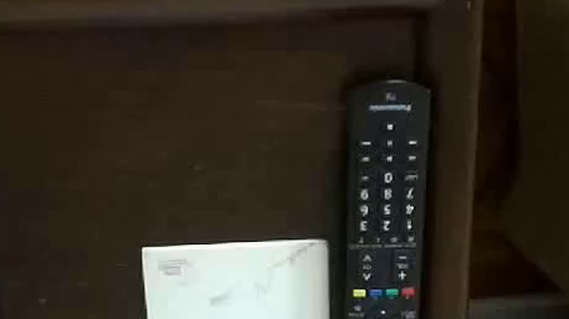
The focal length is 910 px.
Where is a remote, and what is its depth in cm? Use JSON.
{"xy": [385, 107], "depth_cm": 56.1}
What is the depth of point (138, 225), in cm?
59.9
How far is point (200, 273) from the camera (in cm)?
60.9
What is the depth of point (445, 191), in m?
0.582
